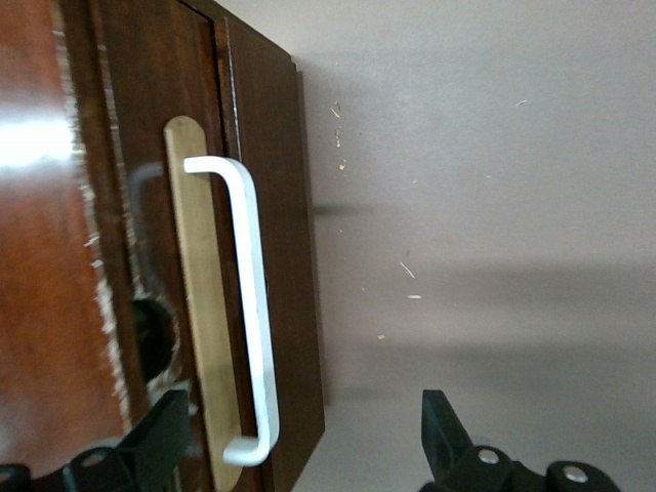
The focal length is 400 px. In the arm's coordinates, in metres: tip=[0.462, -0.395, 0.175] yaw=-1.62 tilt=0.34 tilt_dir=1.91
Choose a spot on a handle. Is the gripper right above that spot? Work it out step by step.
Handle: pixel (251, 297)
Going straight down, the gripper lands at: (387, 279)
Error right in the picture ≈ -0.037 m
Error up in the picture ≈ 0.033 m (measured in the arm's xy plane; from this camera angle, the point appears below the landing spot)
Picture right, in the arm's axes = (cos(yaw), sin(yaw)) = (cos(-1.62), sin(-1.62)) = (-0.049, -0.999)
Picture up, in the arm's axes = (-sin(yaw), cos(yaw)) = (0.999, -0.049)
Move = error right · picture right + error up · picture up = -0.037 · (-0.049, -0.999) + 0.033 · (0.999, -0.049) = (0.035, 0.035) m
New position = tip + move = (0.462, -0.395) + (0.035, 0.035) = (0.497, -0.360) m
Length of the move = √(0.035² + 0.035²) = 0.049 m
Lined up (within 0.02 m)? 0.049 ≥ 0.02, so no
